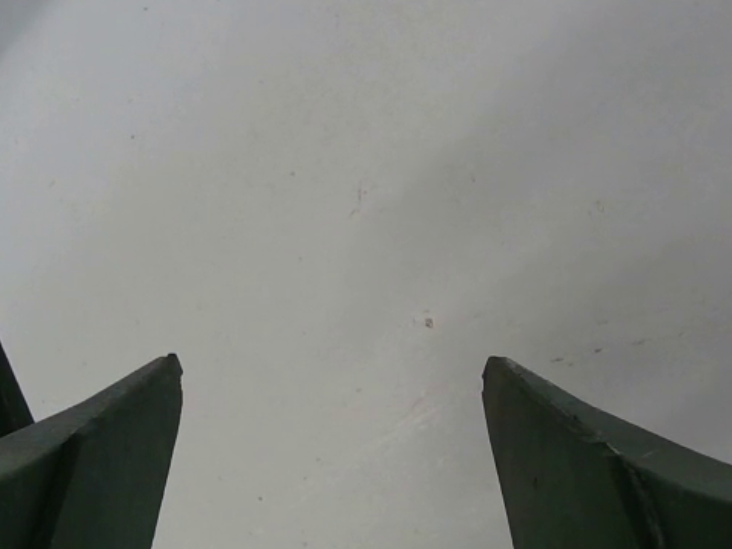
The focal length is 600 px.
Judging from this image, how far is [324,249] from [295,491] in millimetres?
122

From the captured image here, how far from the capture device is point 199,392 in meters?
0.320

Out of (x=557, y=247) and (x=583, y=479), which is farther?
(x=557, y=247)

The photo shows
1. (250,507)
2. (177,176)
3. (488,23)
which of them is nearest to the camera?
(488,23)

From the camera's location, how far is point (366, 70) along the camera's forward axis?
0.985 ft

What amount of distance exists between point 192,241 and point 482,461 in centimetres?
19.3

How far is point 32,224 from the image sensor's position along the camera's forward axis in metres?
0.384

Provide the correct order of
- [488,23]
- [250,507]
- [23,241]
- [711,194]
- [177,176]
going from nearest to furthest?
[711,194], [488,23], [250,507], [177,176], [23,241]

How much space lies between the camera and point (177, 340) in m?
0.329

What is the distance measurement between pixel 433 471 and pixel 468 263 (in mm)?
96

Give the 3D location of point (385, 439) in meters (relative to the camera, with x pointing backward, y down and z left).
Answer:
(-0.277, 0.078, -0.009)

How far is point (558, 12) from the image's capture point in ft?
0.877

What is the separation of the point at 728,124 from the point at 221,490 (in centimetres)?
28.6

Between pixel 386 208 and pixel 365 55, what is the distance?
0.258 feet

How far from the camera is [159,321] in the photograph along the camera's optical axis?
33.5 centimetres

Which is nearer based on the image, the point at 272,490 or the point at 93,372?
the point at 272,490

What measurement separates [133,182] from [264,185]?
93 mm

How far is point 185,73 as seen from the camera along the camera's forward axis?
0.344 m

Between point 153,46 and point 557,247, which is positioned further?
point 153,46

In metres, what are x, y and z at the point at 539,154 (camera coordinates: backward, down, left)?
(-0.265, -0.052, -0.075)

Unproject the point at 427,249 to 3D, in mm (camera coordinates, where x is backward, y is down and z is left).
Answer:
(-279, -11, -28)

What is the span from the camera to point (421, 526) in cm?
26.7

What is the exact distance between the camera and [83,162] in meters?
0.370
